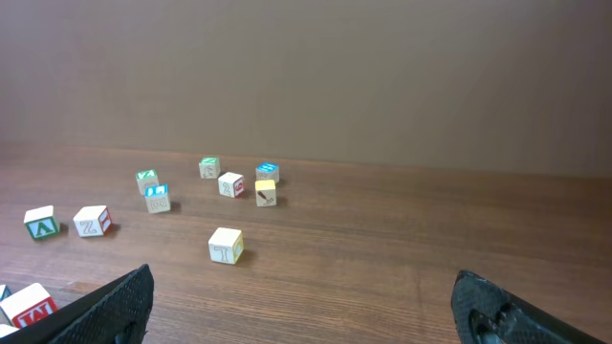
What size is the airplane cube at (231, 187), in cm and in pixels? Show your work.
Physical size ≈ 4.1 cm
Edges: (230, 172), (232, 197)
Size in the image = √((232 − 230)² + (197 − 172)²) = 25 px
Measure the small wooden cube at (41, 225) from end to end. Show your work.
Physical size ≈ 4.3 cm
Edges: (36, 208), (45, 238)
Size in the image = √((45 − 36)² + (238 − 208)²) = 31 px
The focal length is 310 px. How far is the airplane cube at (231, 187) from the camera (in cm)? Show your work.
Distance = focal length × physical size / size in the image = 310 × 4.1 / 25 = 50.8 cm
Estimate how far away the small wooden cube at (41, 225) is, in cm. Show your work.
Distance = focal length × physical size / size in the image = 310 × 4.3 / 31 = 43.0 cm
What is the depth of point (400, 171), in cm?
59.2
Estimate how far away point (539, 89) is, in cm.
51.8
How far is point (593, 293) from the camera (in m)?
0.323
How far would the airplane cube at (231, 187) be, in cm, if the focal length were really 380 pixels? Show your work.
Distance = focal length × physical size / size in the image = 380 × 4.1 / 25 = 62.3 cm
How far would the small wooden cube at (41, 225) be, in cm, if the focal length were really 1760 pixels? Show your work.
Distance = focal length × physical size / size in the image = 1760 × 4.3 / 31 = 244.1 cm
